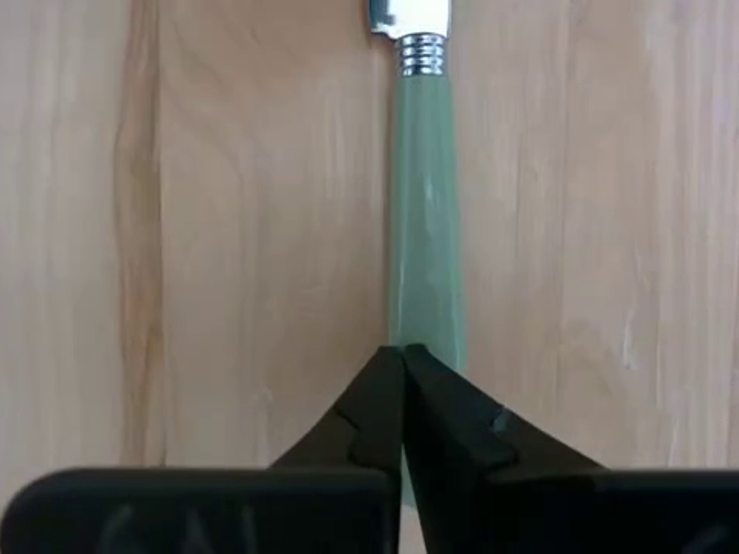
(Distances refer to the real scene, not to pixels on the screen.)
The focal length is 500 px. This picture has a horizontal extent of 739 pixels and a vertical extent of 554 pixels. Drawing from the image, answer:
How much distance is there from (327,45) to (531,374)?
0.076 m

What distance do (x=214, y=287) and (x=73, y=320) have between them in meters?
0.027

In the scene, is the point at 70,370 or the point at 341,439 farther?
the point at 70,370

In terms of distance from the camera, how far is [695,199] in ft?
0.333

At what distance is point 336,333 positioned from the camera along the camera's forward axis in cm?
10.0

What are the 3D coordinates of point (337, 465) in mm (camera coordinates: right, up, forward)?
(-4, -22, 58)

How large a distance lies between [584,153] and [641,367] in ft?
0.150

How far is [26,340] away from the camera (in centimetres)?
9.0

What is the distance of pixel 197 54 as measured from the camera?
8.8 cm

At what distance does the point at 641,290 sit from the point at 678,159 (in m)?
0.027

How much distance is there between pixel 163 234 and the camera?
0.091 metres

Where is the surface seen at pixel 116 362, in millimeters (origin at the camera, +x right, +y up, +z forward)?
(-48, -16, 92)

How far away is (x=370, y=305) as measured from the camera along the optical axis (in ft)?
0.330

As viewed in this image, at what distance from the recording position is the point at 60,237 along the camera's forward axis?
0.088m

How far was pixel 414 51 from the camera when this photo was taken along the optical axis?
0.095 metres

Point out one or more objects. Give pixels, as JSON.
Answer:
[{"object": "green-handled utensil", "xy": [427, 202]}]
